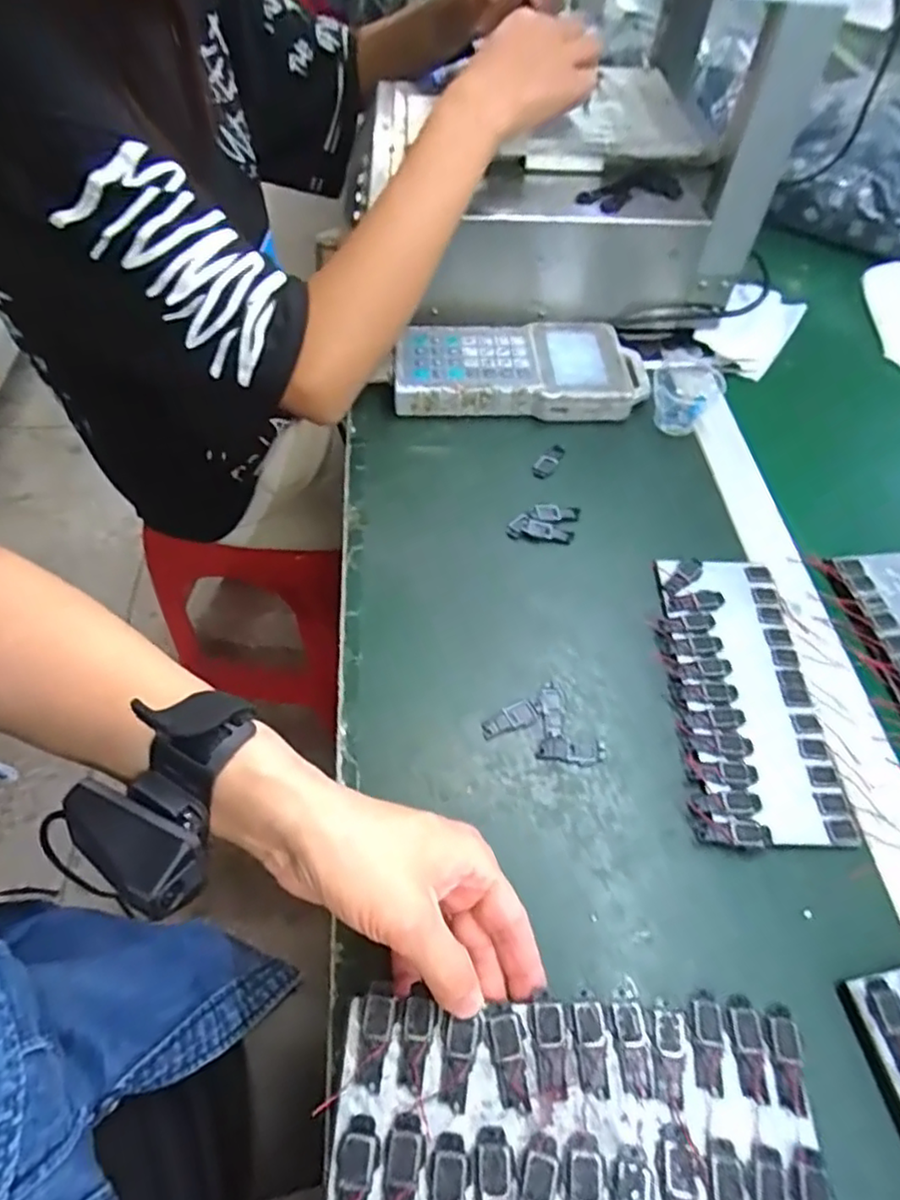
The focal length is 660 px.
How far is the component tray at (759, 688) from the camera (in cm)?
43.0
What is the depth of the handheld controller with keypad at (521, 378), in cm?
59.4
